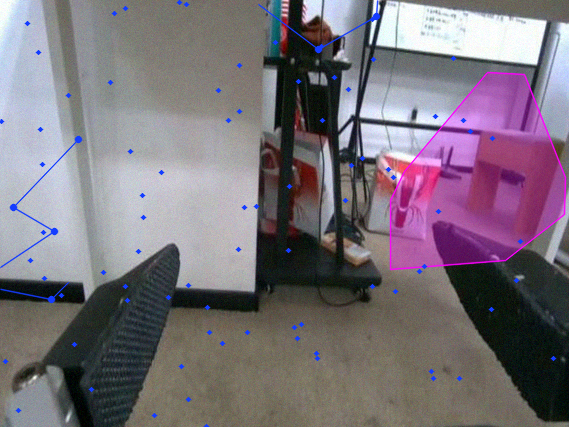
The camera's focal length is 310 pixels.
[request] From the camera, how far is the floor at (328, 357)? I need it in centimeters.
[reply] Along the camera's viewing axis, the floor at (328, 357) is 80.4 centimetres out.
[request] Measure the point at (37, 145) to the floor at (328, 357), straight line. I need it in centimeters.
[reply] The distance separating the point at (37, 145) and the floor at (328, 357) is roughly 87.2 centimetres.
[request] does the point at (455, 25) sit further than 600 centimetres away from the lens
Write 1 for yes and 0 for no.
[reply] 0
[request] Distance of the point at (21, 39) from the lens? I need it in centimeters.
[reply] In this image, the depth of the point at (21, 39) is roughly 71.8 centimetres.
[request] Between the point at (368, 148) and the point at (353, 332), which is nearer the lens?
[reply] Comparing the point at (353, 332) and the point at (368, 148), the smaller distance from the camera belongs to the point at (353, 332).
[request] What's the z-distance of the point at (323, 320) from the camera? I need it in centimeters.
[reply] The camera sees the point at (323, 320) at a depth of 93.1 centimetres.
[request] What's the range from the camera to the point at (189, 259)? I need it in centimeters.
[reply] The distance between the camera and the point at (189, 259) comes out to 88.0 centimetres.
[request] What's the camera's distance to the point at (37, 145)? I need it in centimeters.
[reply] The picture puts the point at (37, 145) at a depth of 78.1 centimetres.
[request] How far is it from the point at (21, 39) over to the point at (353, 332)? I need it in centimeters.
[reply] In the real scene, the point at (21, 39) and the point at (353, 332) are separated by 103.1 centimetres, point to point.
